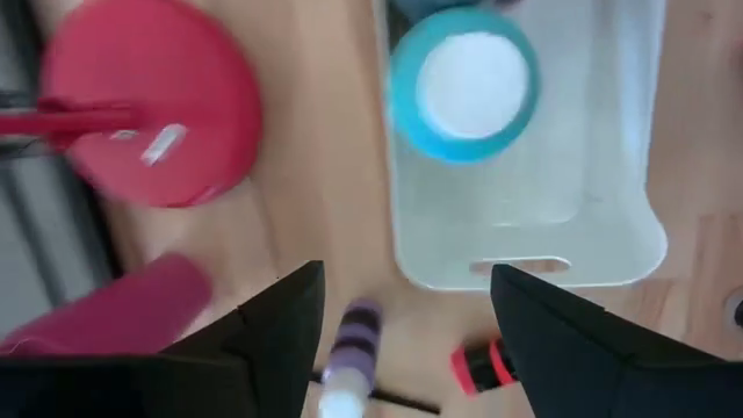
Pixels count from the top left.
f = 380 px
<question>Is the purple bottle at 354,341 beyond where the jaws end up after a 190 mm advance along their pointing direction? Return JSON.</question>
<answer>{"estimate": false}</answer>
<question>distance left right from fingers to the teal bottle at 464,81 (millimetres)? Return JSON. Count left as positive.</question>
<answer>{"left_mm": -15}</answer>
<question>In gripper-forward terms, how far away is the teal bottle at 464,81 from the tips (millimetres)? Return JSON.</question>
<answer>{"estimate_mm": 14}</answer>
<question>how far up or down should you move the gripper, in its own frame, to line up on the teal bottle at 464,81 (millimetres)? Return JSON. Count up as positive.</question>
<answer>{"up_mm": 54}</answer>
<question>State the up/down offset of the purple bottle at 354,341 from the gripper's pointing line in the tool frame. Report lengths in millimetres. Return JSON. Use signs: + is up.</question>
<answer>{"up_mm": -115}</answer>
